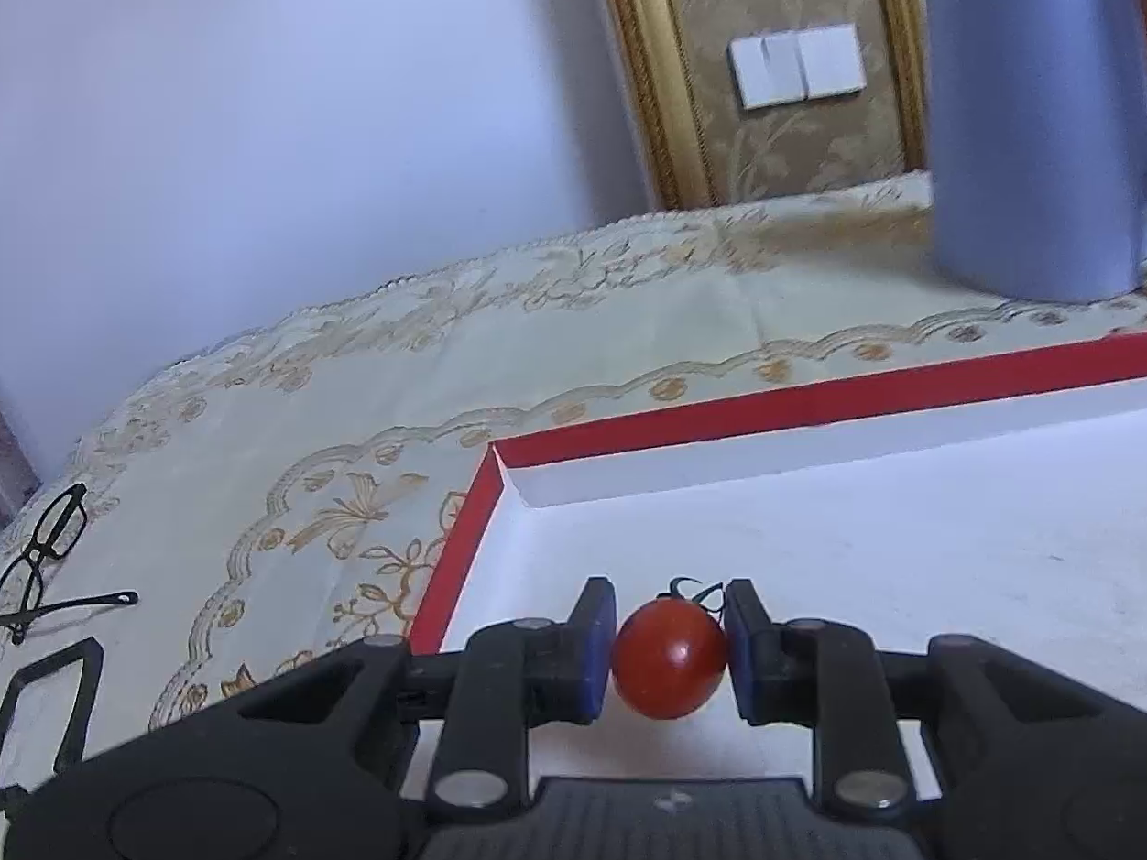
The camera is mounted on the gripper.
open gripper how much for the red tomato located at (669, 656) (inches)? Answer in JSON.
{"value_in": 0.9}
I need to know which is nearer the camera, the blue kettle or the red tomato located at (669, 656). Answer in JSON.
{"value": "red tomato"}
